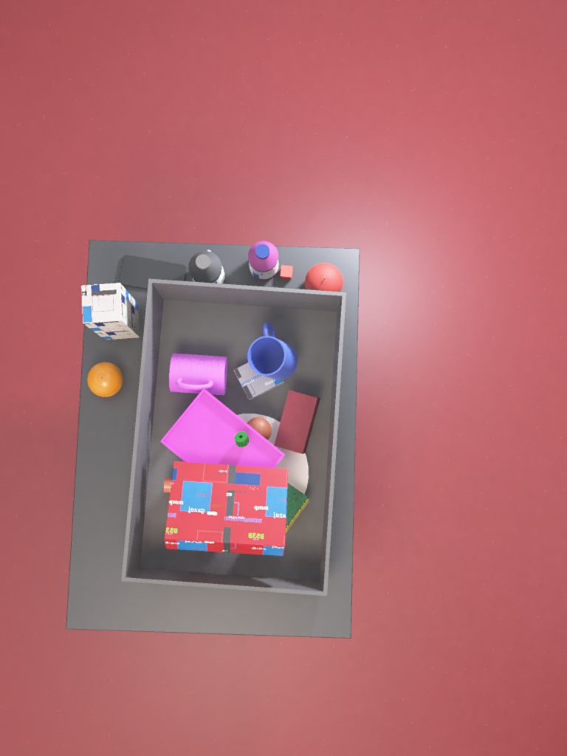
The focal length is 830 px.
(1) Range to the block @ (297, 421)?
Solution: I'd say 1.76 meters.
(2) For the cube @ (286, 272) and the spot at (317, 706), which is farther from the camera?
Solution: The more distant is the spot at (317, 706).
(3) What distance is the gear @ (241, 439) from the camera at?
Solution: I'd estimate 1.67 meters.
(4) I'd like to know which is nearer the camera: the spot at (552, 128) or the mug @ (198, 373).
Solution: It's the mug @ (198, 373).
(5) I want to know how far the spot at (170, 335) is from the camera.
Solution: I'd estimate 1.84 meters.
(6) Give me the range from the camera to the spot at (203, 520).
Solution: Approximately 1.61 meters.
